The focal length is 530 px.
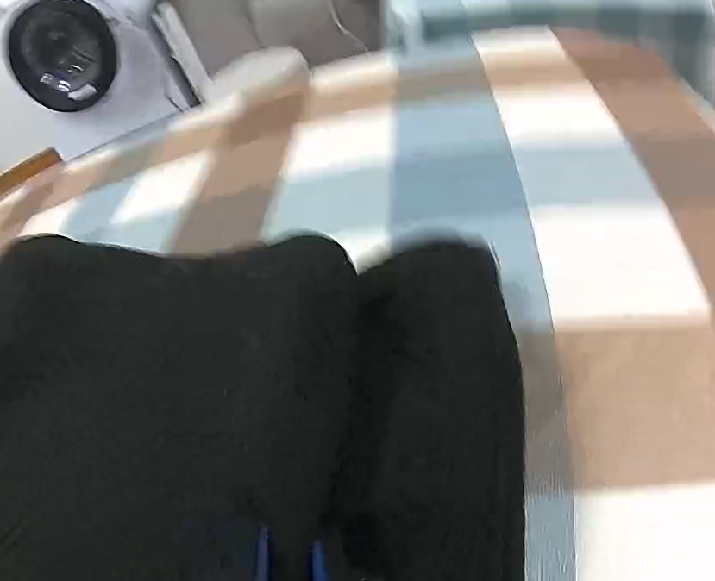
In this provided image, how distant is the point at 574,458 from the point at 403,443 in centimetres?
5.4

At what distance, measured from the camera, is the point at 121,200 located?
356 millimetres

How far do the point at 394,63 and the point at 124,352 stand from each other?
313 millimetres

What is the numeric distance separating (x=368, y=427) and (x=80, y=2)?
2.091 metres

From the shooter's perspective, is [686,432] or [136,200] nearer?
[686,432]

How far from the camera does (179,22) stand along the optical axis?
148.8 centimetres

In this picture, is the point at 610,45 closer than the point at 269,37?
Yes

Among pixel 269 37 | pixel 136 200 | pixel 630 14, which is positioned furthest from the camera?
pixel 269 37

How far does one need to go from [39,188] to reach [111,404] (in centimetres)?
38.9

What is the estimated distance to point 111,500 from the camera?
156 millimetres

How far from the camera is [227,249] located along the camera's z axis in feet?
0.864

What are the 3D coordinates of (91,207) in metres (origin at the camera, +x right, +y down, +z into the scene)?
(-0.199, -0.072, 0.370)

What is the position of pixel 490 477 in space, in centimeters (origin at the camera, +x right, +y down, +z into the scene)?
(3.7, 4.9, 13.4)

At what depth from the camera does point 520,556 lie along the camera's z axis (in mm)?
122

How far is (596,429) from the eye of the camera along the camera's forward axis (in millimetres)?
151

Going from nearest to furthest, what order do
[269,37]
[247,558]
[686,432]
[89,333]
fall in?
[247,558], [686,432], [89,333], [269,37]

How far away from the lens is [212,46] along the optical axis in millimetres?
1566

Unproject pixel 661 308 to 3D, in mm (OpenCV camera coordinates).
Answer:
(115, 1, 177)

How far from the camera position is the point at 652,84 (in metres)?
0.296

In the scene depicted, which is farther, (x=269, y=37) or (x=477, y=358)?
(x=269, y=37)

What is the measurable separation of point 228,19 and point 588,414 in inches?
66.38

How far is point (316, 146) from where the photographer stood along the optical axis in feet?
1.060

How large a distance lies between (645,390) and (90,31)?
7.026 feet
